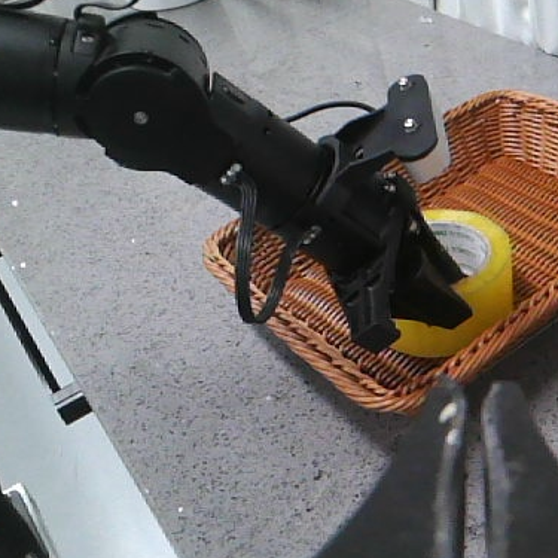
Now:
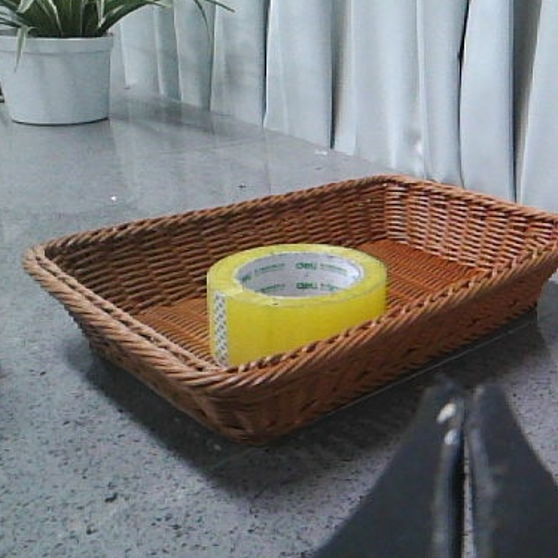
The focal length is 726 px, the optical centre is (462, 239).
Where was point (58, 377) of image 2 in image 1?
[250, 347]
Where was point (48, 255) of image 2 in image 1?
[221, 248]
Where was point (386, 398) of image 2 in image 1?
[520, 360]
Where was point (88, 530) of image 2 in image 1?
[307, 508]
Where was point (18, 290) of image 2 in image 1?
[195, 246]
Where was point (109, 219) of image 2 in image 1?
hidden
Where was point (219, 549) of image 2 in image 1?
hidden
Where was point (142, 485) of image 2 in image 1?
[337, 462]
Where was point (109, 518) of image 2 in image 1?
[320, 496]
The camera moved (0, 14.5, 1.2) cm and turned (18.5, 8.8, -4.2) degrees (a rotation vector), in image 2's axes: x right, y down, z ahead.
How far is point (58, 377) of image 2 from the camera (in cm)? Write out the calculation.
Match in image 1: (250, 347)
Lens distortion: small
With the camera's turn undone = (250, 347) rotated by (-18.5, -8.8, 4.2) degrees = (71, 601)
Disparity in y = 601 - 377 = 224 px
Pixels from centre = 601 - 239 = 362 px
Depth = (focal length * move down - pixels from centre * move ahead) / disparity = (726 * 14.5 - 362 * 1.2) / 224 = (10527 - 434.4) / 224 = 10092.6 / 224 = 45.1 cm
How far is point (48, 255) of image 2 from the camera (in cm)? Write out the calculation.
Match in image 1: (221, 248)
Lens distortion: small
With the camera's turn undone = (221, 248) rotated by (-18.5, -8.8, 4.2) degrees = (61, 476)
Disparity in y = 476 - 255 = 221 px
Pixels from centre = 476 - 239 = 237 px
Depth = (focal length * move down - pixels from centre * move ahead) / disparity = (726 * 14.5 - 237 * 1.2) / 221 = (10527 - 284.4) / 221 = 10242.6 / 221 = 46.3 cm
